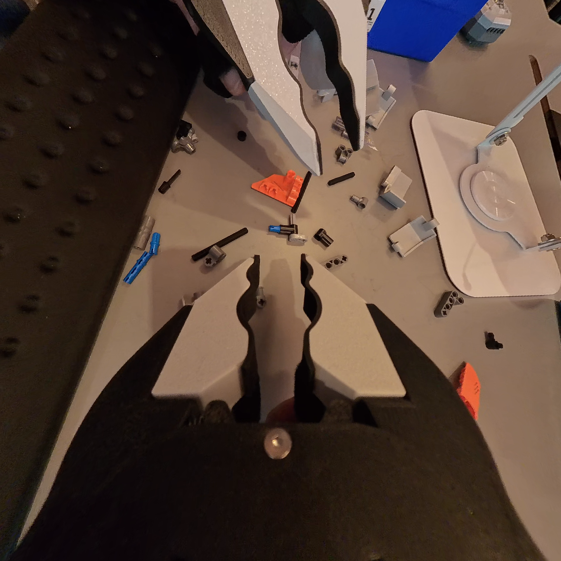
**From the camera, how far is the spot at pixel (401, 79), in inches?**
11.4 inches.

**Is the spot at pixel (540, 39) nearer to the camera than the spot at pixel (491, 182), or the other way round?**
The spot at pixel (491, 182).

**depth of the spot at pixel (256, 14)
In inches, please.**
4.6 inches.

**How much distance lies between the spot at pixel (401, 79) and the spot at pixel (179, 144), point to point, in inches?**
11.4 inches.

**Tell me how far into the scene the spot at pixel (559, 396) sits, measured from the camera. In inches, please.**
9.1 inches.

